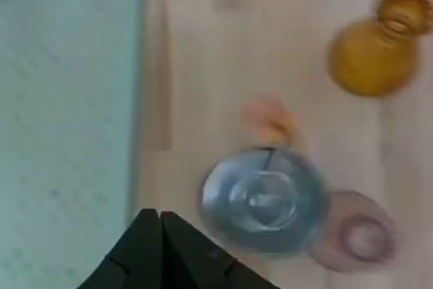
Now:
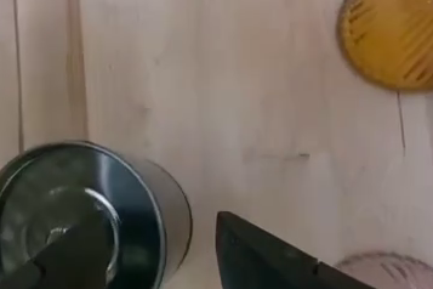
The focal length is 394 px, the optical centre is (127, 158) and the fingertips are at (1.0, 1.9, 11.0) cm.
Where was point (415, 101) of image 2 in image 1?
[372, 102]
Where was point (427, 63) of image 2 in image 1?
[377, 81]
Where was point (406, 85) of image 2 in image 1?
[367, 92]
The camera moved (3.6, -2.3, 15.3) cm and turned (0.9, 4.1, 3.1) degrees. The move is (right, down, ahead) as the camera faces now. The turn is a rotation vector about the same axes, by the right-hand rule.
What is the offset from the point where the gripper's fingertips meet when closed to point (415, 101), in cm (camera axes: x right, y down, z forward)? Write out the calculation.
In image 1: (372, 102)
Lens distortion: small
Without the rotation = (372, 102) rotated by (-0.9, -4.1, -3.1) degrees = (331, 99)
Parallax in x = 331 - 415 = -84 px
Pixels from centre = 331 - 127 = 204 px
Depth = (focal length * move right - pixels from centre * move ahead) / parallax = (394 * 3.6 - 204 * 15.3) / (-84) = (1418.4 - 3121.2) / (-84) = -1702.8 / (-84) = 20.3 cm
Right of the camera ~ 15.1 cm
Down from the camera ~ -3.0 cm
Offset = (right, down, depth) - fingertips = (15.1, -3.0, 20.3) - (1.0, 1.9, 11.0) = (14.1, -4.9, 9.3) cm
Between the fingers? no
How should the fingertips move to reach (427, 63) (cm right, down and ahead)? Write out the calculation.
In image 1: (377, 81)
Lens distortion: small
Without the rotation = (377, 81) rotated by (-0.9, -4.1, -3.1) degrees = (334, 78)
Parallax in x = 334 - 427 = -93 px
Pixels from centre = 334 - 127 = 207 px
Depth = (focal length * move right - pixels from centre * move ahead) / parallax = (394 * 3.6 - 207 * 15.3) / (-93) = (1418.4 - 3167.1) / (-93) = -1748.7 / (-93) = 18.8 cm
Right of the camera ~ 14.5 cm
Down from the camera ~ -4.6 cm
Offset = (right, down, depth) - fingertips = (14.5, -4.6, 18.8) - (1.0, 1.9, 11.0) = (13.5, -6.5, 7.8) cm
Between the fingers? no
